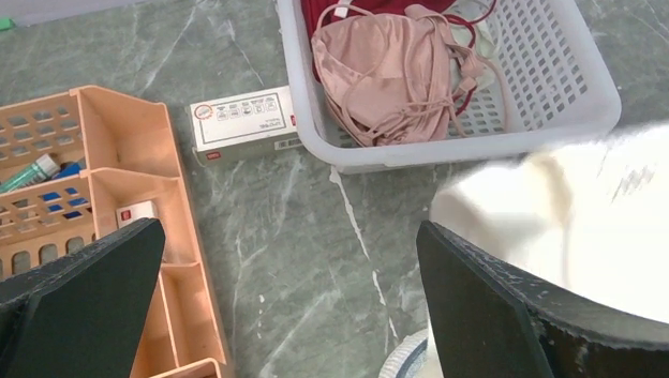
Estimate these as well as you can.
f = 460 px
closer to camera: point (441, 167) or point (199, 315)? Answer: Point (199, 315).
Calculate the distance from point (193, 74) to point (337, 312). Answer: ~29.3 cm.
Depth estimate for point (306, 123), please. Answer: ~35.3 cm.
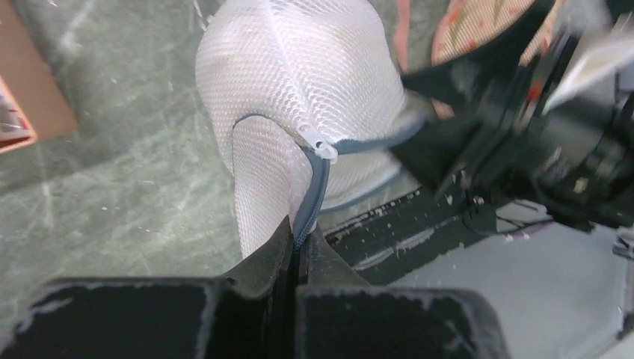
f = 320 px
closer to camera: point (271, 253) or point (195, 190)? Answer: Point (271, 253).
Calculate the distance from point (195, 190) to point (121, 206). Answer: ~7.1 cm.
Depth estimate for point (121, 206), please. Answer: ~31.5 cm.
